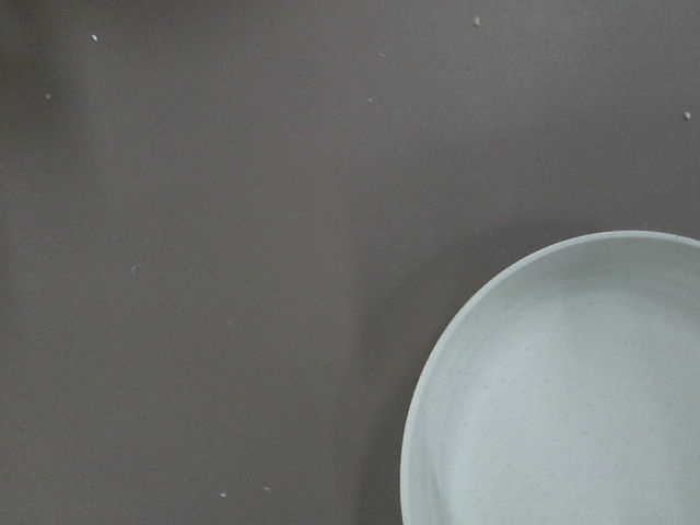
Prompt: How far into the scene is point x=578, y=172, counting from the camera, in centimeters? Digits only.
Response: 23.1

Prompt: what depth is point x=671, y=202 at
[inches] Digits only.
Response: 9.1

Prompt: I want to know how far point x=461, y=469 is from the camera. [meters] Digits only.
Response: 0.209

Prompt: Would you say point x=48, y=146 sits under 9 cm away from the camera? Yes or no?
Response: no

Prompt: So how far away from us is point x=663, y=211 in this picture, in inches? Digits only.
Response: 9.1

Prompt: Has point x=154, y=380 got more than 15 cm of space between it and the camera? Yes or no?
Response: yes

